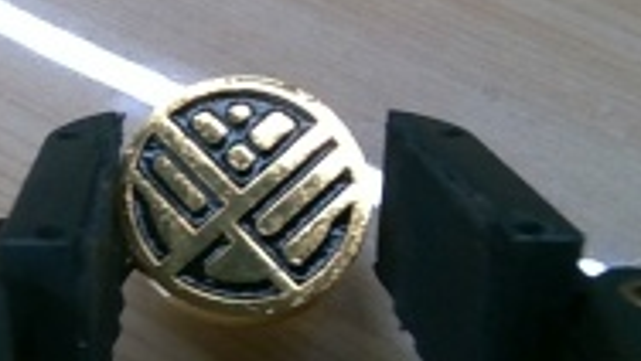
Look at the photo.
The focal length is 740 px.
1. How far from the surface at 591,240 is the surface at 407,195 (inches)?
2.0 inches.
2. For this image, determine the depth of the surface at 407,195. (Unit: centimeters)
9.2 centimeters.
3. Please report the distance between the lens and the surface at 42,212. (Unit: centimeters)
7.1 centimeters.
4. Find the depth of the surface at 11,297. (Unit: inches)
2.6 inches.
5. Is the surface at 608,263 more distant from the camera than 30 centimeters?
No.
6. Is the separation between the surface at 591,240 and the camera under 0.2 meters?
Yes.
